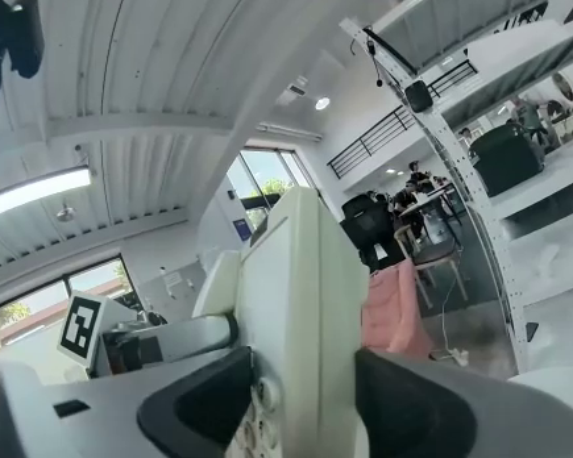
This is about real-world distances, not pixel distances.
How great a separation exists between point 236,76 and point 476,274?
9.227 ft

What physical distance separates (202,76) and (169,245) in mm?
2452

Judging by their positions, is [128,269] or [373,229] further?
[128,269]

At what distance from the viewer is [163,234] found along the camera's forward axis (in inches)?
117.07

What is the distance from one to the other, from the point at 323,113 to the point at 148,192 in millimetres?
6776

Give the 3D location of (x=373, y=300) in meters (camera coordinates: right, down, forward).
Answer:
(0.625, 0.511, 1.282)

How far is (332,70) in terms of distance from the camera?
554.4 cm

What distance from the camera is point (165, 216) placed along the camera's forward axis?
3.021 metres

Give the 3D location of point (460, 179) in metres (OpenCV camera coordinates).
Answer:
(1.025, -0.322, 0.931)

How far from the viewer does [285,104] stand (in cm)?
599.1

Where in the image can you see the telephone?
(298, 356)

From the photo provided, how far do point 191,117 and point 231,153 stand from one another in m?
0.627

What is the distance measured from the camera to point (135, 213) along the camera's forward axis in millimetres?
2611

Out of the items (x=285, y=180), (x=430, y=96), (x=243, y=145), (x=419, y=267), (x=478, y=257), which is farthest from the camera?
(x=285, y=180)

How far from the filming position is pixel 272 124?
578.2cm

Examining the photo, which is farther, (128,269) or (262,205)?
(262,205)

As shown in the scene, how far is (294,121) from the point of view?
6.725 meters

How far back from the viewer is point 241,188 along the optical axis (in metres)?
4.803
